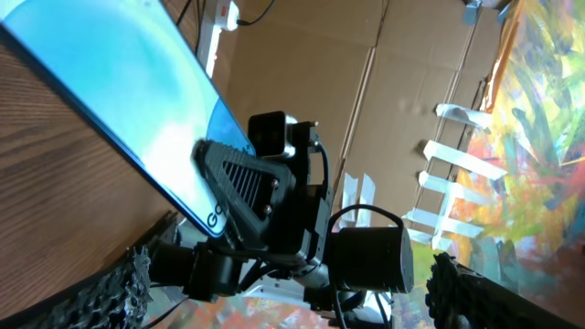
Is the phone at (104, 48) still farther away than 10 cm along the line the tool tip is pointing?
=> Nope
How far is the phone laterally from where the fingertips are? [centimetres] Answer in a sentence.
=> The left-right offset of the phone with respect to the end effector is 8.0 cm to the left.
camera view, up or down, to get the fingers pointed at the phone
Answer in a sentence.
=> In the gripper's camera frame, the direction toward the phone is up.
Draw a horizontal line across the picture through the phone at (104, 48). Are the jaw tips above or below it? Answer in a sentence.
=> The jaw tips appear below the phone at (104, 48) in the picture.
